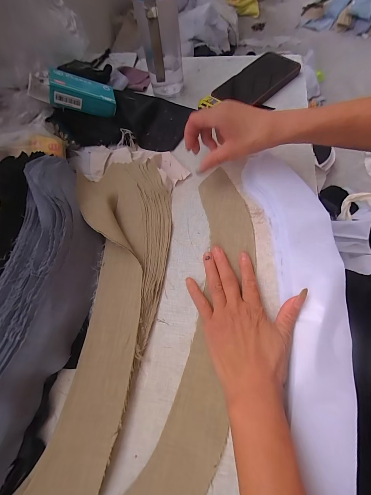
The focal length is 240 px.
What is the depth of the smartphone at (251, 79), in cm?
43.5
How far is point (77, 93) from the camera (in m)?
0.382
